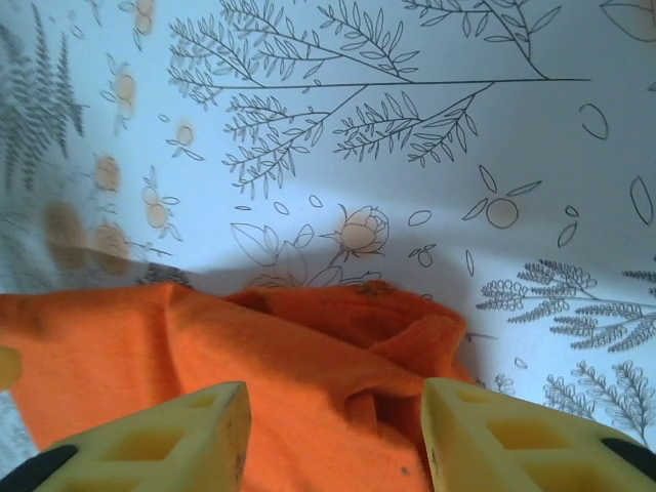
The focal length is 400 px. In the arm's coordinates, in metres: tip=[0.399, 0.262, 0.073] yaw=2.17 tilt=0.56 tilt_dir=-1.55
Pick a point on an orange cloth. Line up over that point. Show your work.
Orange cloth: pixel (333, 361)
Where the gripper would land: (386, 345)
Gap right in the picture ≈ -0.015 m
Gap up in the picture ≈ -0.004 m
Picture right, in the arm's axes = (cos(yaw), sin(yaw)) = (cos(2.17), sin(2.17)) = (-0.564, 0.826)
Picture up, in the arm's axes = (-sin(yaw), cos(yaw)) = (-0.826, -0.564)
Move = gap right × picture right + gap up × picture up = -0.015 × (-0.564, 0.826) + (-0.004) × (-0.826, -0.564) = (0.012, -0.010) m
New position = tip + move = (0.399, 0.262) + (0.012, -0.010) = (0.411, 0.252) m
Distance to move = √(0.012² + (-0.010)²) = 0.016 m
Already lined up (within 0.02 m)? 0.016 < 0.02, so yes
